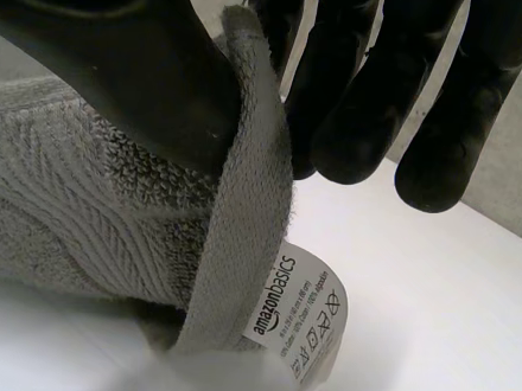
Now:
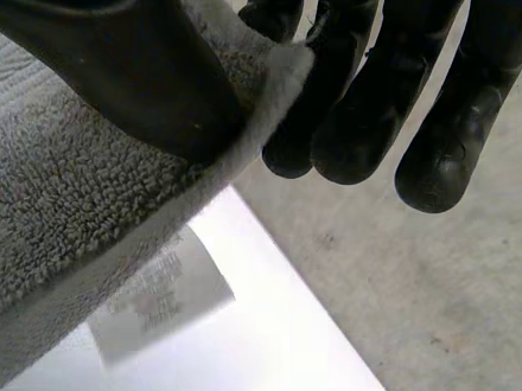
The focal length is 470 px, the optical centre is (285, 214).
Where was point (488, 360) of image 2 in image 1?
out of view
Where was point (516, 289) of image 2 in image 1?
out of view
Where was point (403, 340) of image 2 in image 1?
out of view
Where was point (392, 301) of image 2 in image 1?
[514, 150]
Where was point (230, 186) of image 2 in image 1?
hidden
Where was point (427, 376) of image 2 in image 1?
out of view
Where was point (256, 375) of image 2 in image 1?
[414, 238]
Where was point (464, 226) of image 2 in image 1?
out of view
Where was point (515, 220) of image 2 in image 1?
out of view
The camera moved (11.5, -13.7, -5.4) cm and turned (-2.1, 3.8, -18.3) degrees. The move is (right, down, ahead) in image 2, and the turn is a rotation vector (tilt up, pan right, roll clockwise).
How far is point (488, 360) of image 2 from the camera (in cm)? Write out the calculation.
Same point in image 1: out of view, so can't triangulate
Depth ~ 61.1 cm
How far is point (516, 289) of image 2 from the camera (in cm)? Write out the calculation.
Same point in image 1: out of view, so can't triangulate
Depth ~ 58.5 cm
